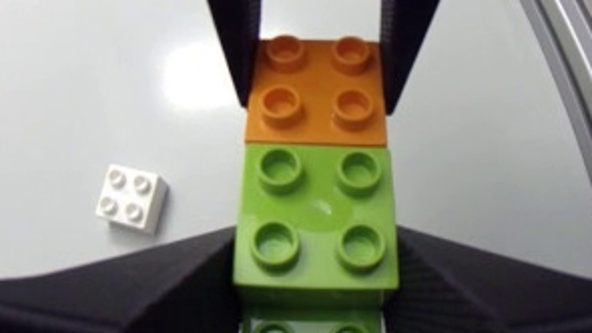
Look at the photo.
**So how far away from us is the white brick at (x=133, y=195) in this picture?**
0.238 metres

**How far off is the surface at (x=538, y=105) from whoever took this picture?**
0.268 metres

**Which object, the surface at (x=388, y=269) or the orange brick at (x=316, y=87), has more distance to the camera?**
the orange brick at (x=316, y=87)

